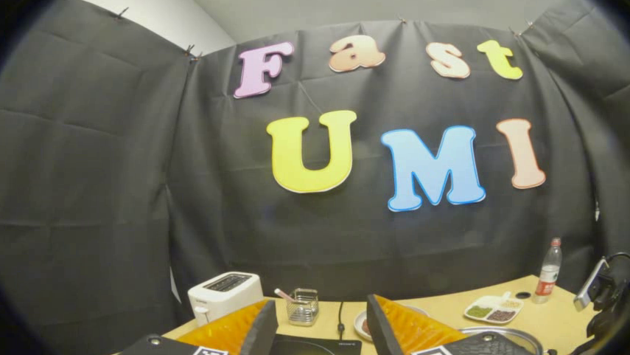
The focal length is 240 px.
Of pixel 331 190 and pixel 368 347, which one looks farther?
pixel 331 190

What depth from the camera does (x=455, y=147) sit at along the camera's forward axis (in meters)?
0.766

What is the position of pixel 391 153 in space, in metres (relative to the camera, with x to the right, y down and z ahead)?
(0.277, -0.101, 0.817)

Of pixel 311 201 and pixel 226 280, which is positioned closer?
pixel 226 280

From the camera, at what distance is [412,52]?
87.2 centimetres

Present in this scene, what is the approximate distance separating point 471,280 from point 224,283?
33.95 inches

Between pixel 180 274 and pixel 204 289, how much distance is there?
565 millimetres

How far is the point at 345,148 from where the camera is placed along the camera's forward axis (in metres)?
0.857

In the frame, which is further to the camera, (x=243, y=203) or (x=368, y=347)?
(x=243, y=203)

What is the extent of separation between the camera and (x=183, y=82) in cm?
116.1

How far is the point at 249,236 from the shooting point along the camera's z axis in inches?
35.07

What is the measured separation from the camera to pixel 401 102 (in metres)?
0.844

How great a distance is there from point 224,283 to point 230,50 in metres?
1.327

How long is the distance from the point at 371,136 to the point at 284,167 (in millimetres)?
355

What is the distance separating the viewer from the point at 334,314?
652mm

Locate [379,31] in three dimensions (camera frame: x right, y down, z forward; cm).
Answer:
(31.6, -83.6, 93.7)

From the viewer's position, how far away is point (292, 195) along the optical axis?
87.4 centimetres
